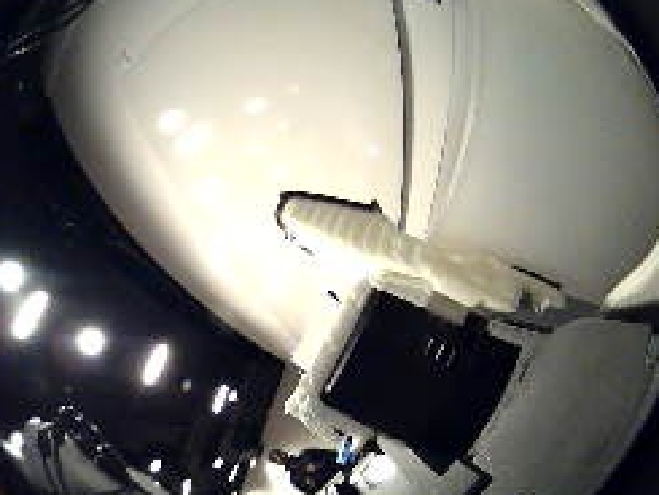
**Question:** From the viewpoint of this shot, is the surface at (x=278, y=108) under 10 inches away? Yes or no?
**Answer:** No.

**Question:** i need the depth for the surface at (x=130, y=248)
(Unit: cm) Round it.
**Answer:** 201 centimeters.

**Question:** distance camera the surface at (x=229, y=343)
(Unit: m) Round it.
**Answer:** 3.67 meters.

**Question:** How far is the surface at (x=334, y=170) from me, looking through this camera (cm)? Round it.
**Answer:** 77 centimeters.

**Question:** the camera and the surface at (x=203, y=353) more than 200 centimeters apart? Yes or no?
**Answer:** Yes.

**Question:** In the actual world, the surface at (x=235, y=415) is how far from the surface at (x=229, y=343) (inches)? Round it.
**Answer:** 81 inches.

